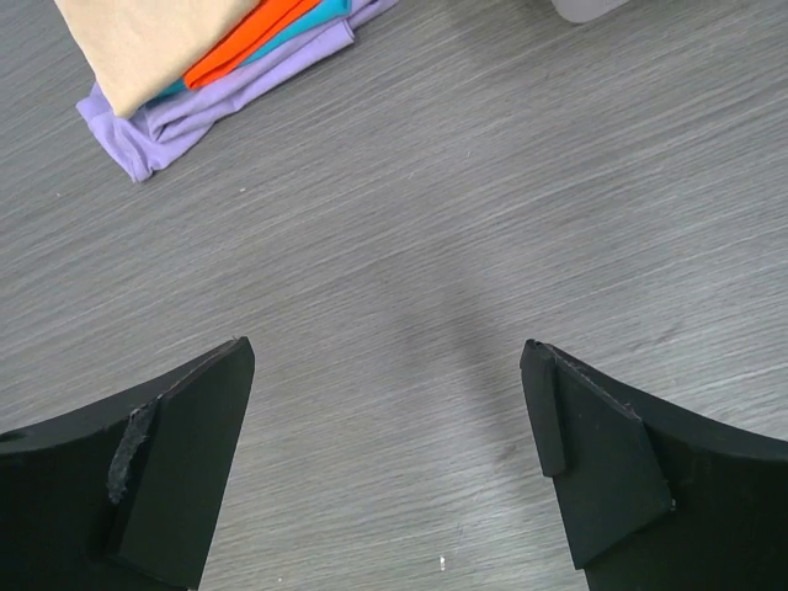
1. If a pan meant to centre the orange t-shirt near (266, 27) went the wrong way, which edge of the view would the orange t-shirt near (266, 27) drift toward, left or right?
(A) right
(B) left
(B)
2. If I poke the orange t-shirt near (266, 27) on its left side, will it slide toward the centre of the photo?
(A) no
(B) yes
(B)
